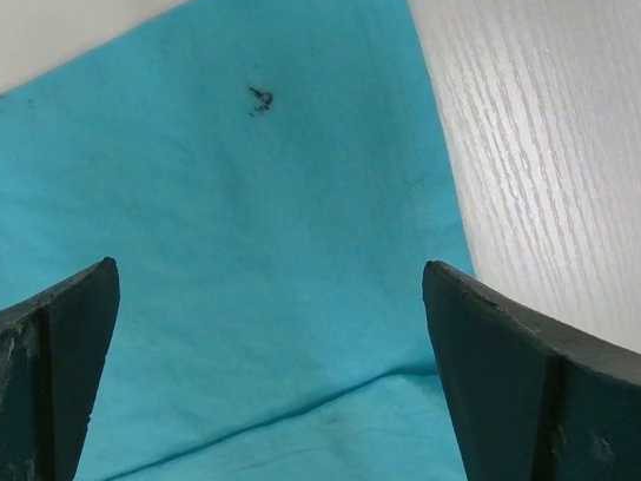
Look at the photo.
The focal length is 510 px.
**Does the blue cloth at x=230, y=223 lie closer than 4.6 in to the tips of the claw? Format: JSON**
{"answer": true}

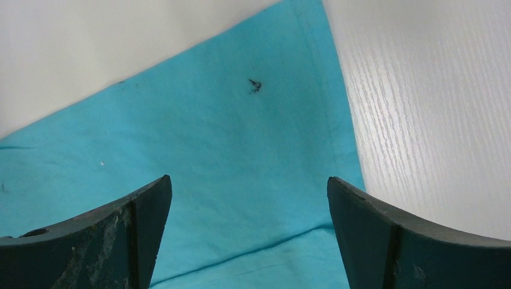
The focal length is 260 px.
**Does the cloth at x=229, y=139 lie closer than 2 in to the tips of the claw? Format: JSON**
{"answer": false}

